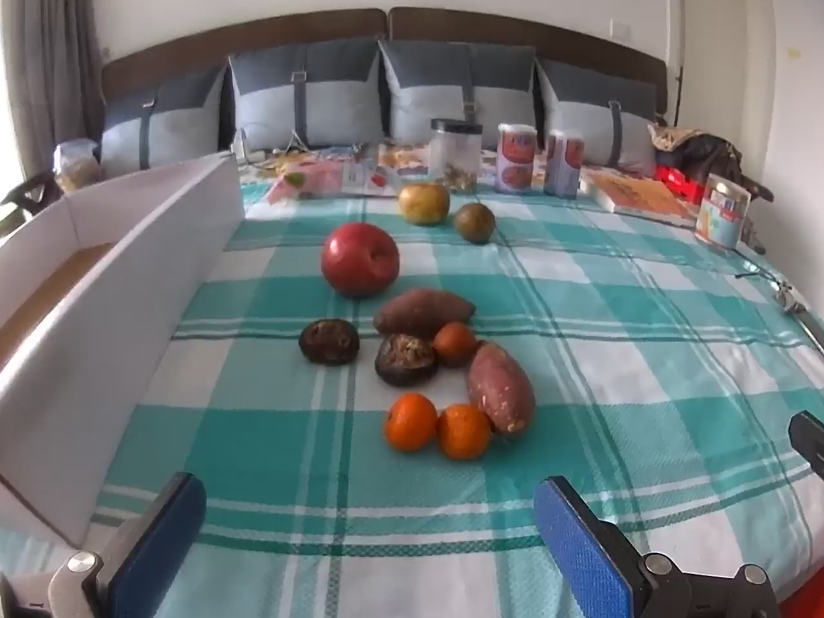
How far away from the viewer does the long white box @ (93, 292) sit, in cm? 20.7 cm
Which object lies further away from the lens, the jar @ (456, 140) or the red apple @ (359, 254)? the jar
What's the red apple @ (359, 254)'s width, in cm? 6.8 cm
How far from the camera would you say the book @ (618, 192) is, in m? 0.580 m
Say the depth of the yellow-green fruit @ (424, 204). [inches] 18.2 in
